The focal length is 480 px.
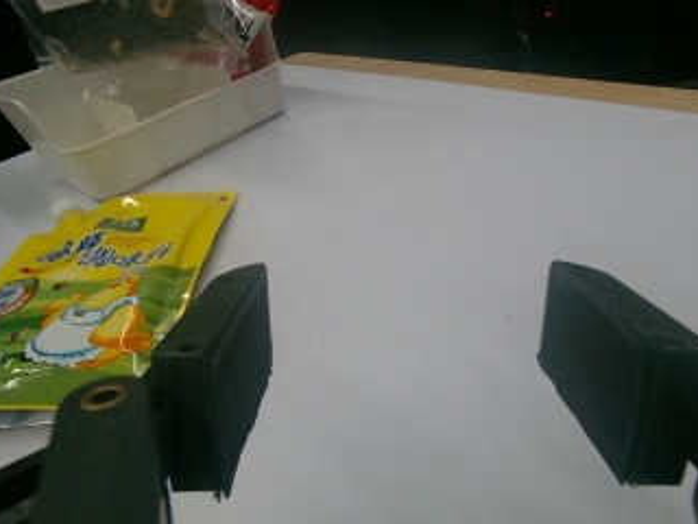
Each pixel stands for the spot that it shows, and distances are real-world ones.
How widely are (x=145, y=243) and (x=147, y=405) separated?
28.1 cm

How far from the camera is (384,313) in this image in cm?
24.2

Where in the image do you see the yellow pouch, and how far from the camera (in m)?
(70, 295), 0.278 m

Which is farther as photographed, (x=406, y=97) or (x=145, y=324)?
(x=406, y=97)

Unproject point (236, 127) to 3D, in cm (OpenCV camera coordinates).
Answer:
(-10.6, -12.7, 45.4)

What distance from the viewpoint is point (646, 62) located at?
1.442 m

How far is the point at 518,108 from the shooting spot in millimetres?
401

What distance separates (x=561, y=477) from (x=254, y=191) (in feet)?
0.944

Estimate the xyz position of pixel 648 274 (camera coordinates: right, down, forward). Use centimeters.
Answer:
(14.9, 0.6, 22.8)

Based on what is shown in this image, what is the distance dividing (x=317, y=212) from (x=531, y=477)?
216mm

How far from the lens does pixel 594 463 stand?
6.51 inches

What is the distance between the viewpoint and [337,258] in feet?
0.935

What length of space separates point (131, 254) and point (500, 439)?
24.8 cm

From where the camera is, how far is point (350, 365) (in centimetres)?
22.1

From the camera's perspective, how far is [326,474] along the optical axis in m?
0.182

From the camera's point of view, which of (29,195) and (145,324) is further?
(29,195)

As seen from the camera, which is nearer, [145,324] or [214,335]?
[214,335]

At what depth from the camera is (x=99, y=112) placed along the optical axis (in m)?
0.477
